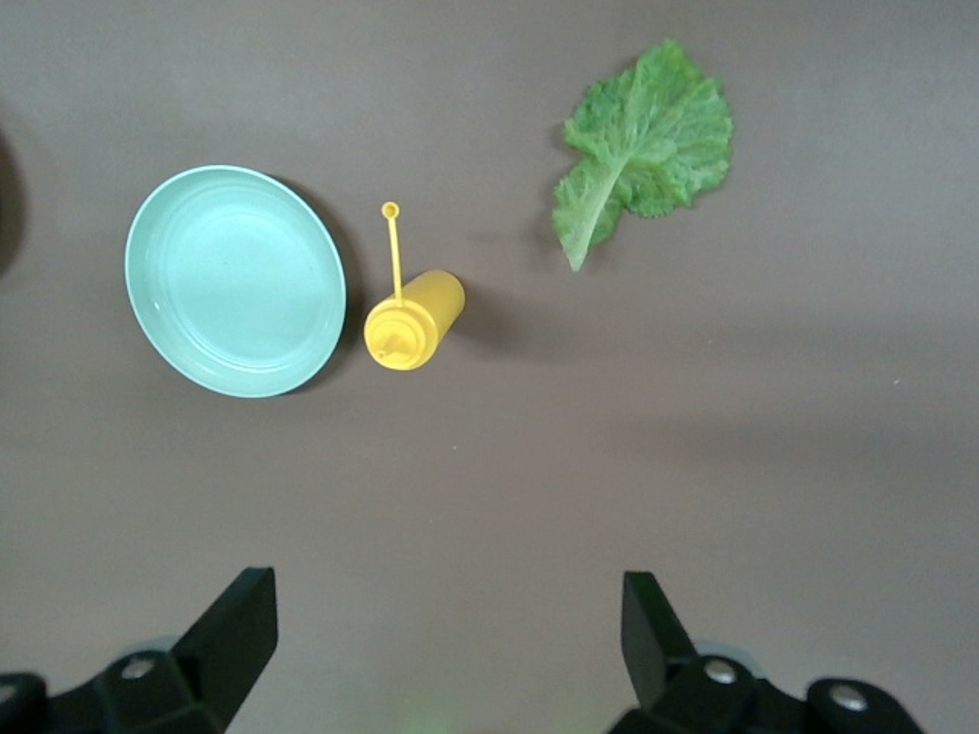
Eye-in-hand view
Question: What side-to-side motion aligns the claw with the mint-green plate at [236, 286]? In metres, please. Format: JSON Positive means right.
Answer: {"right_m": -0.214}

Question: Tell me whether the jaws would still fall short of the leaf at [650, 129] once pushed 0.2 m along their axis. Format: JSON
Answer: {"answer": true}

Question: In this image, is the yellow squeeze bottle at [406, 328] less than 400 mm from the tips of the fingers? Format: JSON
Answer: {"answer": true}

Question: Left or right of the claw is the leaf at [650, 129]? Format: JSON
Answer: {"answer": "right"}

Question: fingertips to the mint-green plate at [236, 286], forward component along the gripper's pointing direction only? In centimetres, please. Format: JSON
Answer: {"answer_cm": 37.5}

